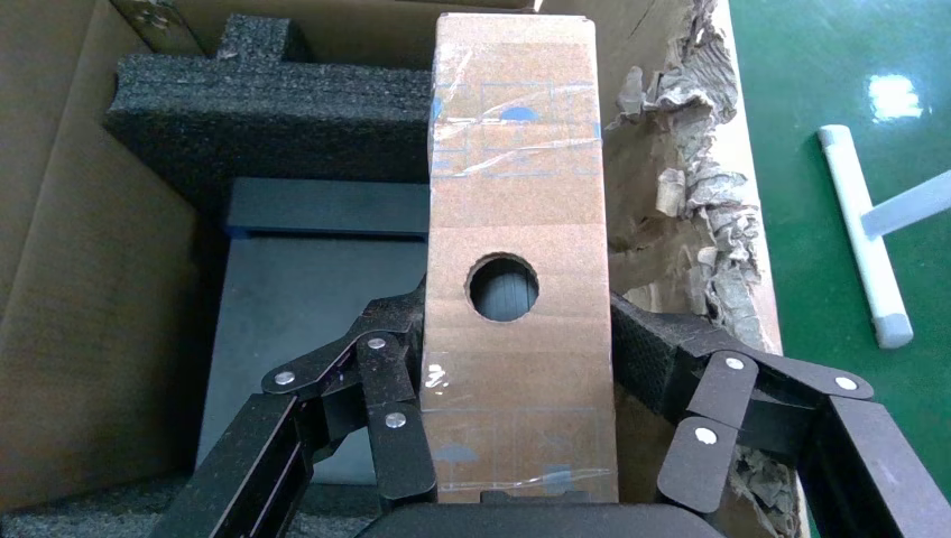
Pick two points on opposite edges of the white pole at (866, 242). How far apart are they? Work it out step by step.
Real size: about 64.2 cm
Endpoints: (830, 125), (898, 347)
Apparent size = sqrt((898 - 830)^2 + (347 - 125)^2) = 232 px
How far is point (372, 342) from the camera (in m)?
0.115
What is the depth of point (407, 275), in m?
0.401
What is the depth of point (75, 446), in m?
0.295
